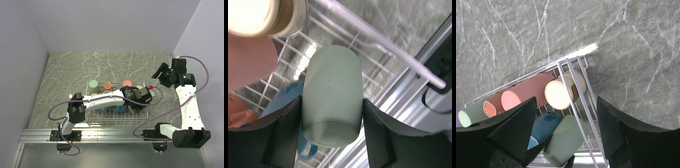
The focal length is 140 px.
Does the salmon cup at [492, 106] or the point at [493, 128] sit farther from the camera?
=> salmon cup at [492, 106]
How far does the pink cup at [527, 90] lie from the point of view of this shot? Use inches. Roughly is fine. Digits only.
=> 12
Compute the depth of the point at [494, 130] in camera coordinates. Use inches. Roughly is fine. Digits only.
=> 3
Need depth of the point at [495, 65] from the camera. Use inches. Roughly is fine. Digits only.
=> 21
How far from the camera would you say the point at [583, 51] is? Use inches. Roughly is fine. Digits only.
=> 15
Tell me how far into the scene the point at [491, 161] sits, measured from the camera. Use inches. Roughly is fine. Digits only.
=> 3
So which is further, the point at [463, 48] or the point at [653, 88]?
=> point at [463, 48]
